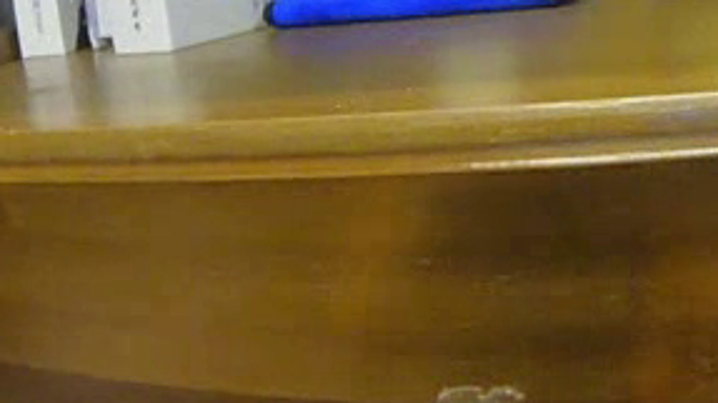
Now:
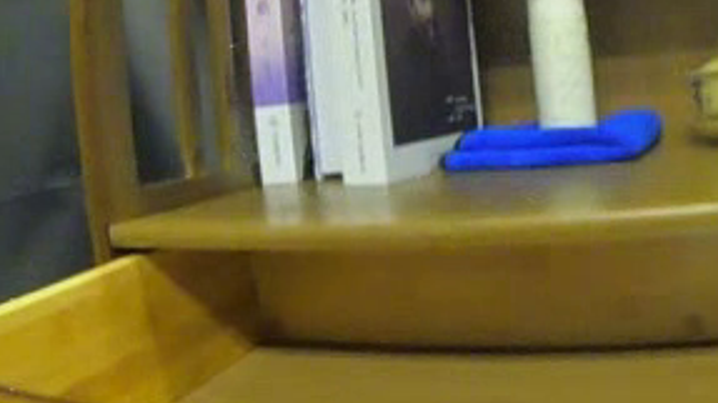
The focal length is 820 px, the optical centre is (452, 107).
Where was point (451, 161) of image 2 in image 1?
[282, 10]
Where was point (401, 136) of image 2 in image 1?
out of view
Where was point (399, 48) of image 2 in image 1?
out of view
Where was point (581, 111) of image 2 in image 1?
out of view
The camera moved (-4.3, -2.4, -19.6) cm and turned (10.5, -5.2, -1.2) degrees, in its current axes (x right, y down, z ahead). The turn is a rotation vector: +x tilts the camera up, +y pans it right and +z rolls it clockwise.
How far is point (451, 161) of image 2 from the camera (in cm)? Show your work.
Same point in image 1: (282, 10)
Lens distortion: too large to triangulate
Estimated depth ≈ 57.0 cm
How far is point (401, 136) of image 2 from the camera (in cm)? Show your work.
Same point in image 1: out of view, so can't triangulate
Estimated depth ≈ 55.1 cm
